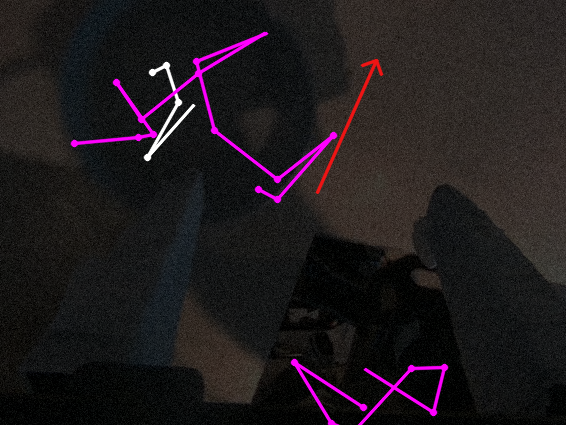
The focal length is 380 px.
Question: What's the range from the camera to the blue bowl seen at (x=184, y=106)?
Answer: approx. 23.1 cm

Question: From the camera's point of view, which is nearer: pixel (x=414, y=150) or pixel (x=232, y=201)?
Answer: pixel (x=232, y=201)

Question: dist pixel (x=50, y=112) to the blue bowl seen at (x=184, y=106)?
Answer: approx. 7.9 cm

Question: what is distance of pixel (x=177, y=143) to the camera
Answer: approx. 23.8 cm

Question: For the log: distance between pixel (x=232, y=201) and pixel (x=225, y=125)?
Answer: approx. 5.0 cm

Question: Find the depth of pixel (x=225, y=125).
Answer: approx. 23.8 cm

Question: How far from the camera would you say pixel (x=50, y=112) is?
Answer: approx. 22.4 cm

